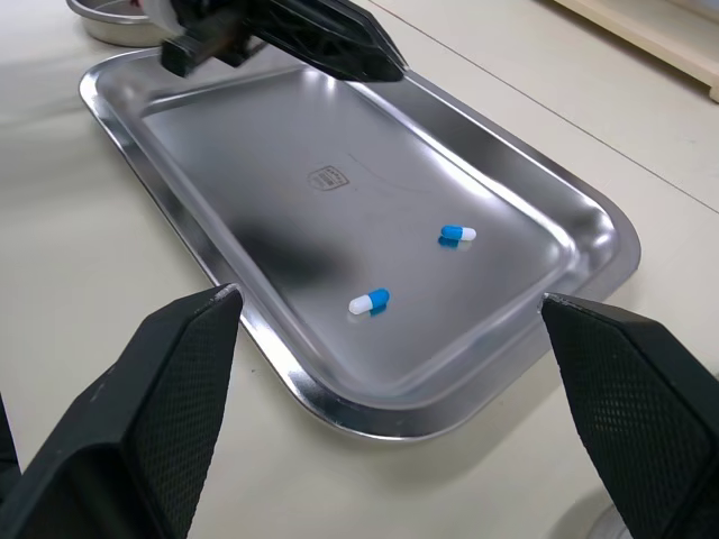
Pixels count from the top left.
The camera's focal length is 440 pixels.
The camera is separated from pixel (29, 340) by 7.0 inches.
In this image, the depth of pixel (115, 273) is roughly 8.1 inches.
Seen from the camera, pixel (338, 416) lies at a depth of 5.8 inches.
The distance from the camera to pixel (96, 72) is 10.5 inches.
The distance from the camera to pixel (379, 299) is 8.1 inches.
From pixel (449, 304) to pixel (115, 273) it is 6.3 inches.
